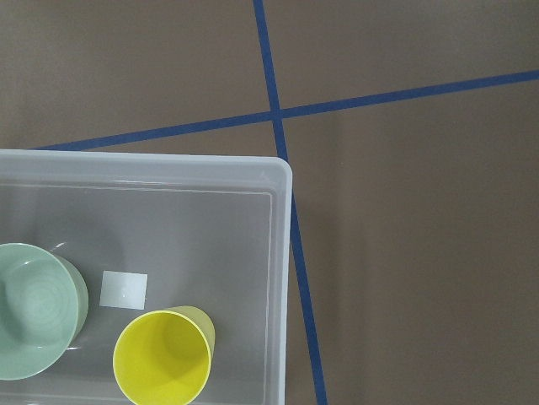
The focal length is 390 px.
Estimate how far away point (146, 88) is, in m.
0.415
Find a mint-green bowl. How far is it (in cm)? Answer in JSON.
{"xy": [44, 293], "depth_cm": 39.5}
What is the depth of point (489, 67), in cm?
40.9
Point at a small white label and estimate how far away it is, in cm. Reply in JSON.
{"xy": [122, 288], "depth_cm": 39.6}
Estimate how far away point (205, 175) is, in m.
0.359
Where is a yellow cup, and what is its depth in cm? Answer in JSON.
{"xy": [163, 350], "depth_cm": 37.9}
